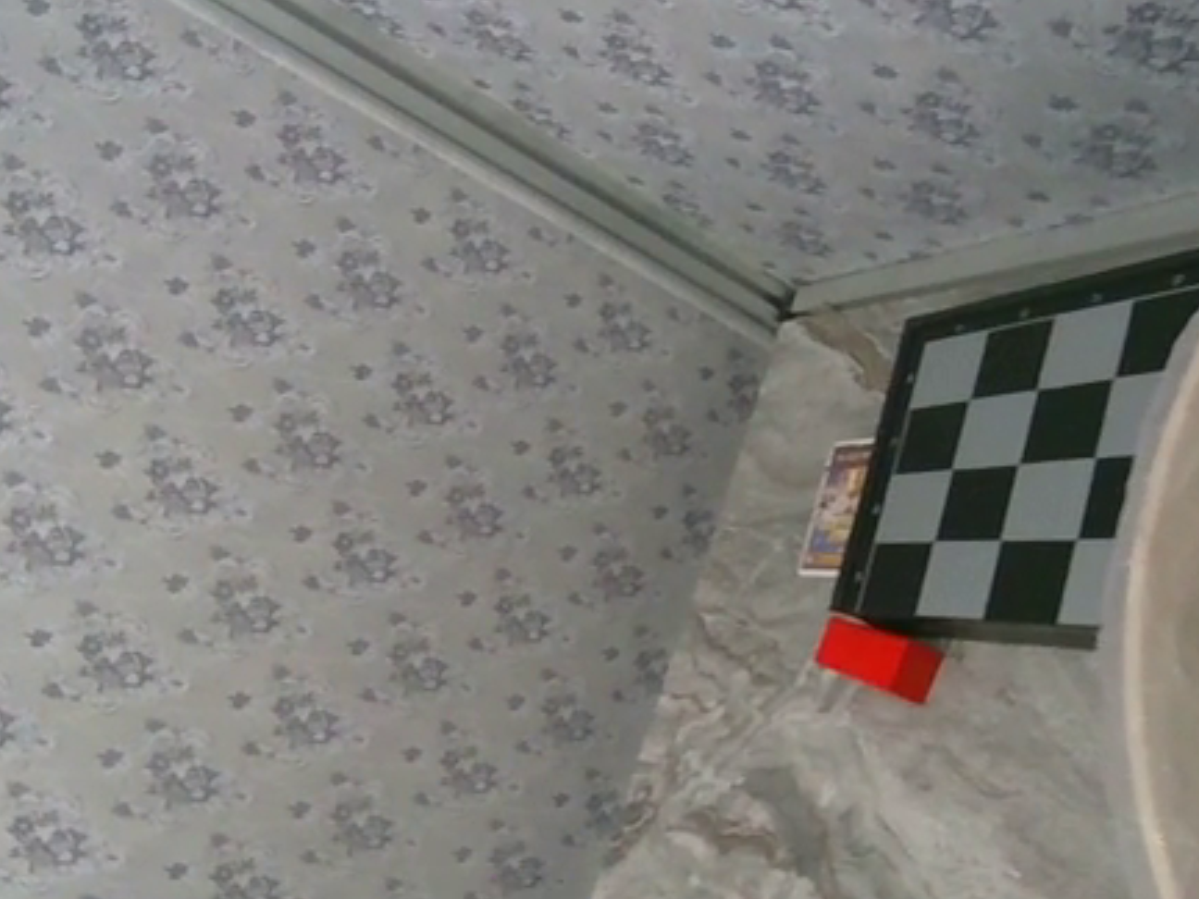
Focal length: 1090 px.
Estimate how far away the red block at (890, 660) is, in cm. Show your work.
Real size ≈ 6.1 cm
Endpoints: (825, 635), (934, 678)
Size in the image = √((934 − 825)² + (678 − 635)²) = 117 px
Depth = focal length × real size / size in the image = 1090 × 6.1 / 117 = 56.8 cm
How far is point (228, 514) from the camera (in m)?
0.696
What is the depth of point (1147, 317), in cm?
49.4
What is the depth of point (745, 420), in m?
0.861
